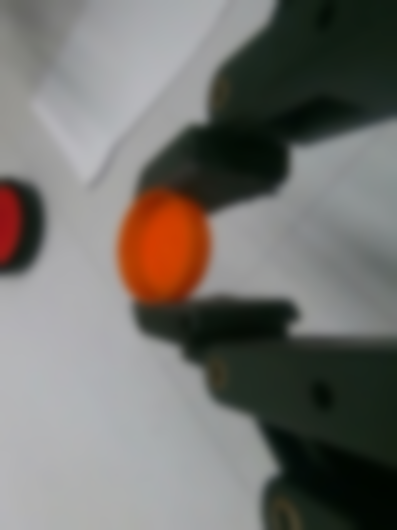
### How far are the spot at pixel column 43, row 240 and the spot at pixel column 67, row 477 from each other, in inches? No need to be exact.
About 6 inches

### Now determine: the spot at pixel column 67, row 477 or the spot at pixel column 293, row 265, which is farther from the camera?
The spot at pixel column 67, row 477

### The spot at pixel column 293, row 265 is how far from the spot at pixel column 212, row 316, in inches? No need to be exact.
About 3 inches

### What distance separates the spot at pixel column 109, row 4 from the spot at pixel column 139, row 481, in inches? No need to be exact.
About 11 inches

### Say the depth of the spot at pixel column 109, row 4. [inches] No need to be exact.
About 9 inches

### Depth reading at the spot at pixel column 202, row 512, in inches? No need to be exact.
About 6 inches

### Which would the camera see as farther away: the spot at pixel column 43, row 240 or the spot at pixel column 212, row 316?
The spot at pixel column 43, row 240

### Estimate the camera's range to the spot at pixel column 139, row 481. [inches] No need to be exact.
About 7 inches

